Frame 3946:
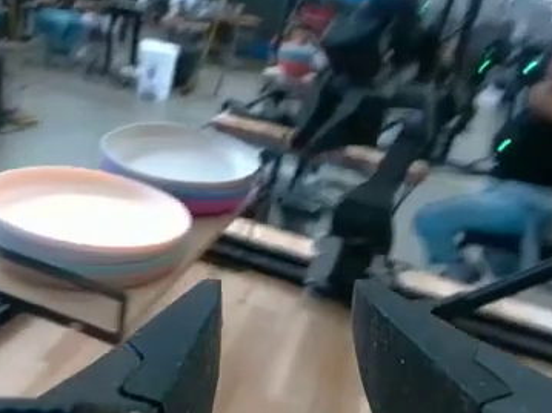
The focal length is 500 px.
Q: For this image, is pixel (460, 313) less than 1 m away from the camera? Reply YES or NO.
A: YES
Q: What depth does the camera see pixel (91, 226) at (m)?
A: 0.46
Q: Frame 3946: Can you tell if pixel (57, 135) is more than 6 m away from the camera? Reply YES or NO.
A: NO
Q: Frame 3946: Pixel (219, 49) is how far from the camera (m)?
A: 4.68
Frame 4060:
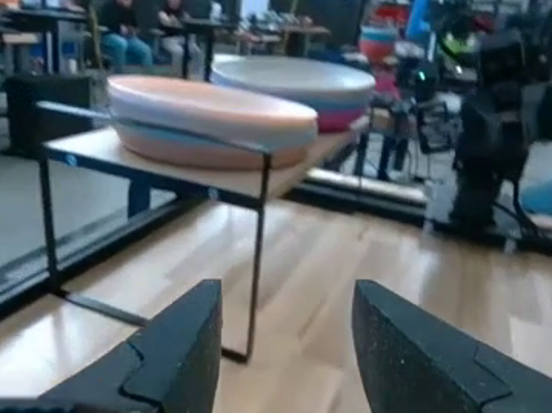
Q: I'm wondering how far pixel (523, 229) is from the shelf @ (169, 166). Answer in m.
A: 0.54
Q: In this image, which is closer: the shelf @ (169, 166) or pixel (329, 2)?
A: shelf @ (169, 166)
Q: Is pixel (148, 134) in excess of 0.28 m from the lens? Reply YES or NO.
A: YES
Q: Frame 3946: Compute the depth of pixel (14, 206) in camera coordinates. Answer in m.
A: 0.43
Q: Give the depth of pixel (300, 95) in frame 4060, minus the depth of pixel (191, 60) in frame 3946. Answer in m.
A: -4.19
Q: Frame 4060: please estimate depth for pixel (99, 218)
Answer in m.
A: 2.62
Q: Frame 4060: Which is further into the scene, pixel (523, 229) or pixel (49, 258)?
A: pixel (523, 229)
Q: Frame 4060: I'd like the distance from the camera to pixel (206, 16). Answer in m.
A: 4.26
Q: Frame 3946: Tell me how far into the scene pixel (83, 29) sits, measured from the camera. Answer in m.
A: 4.61
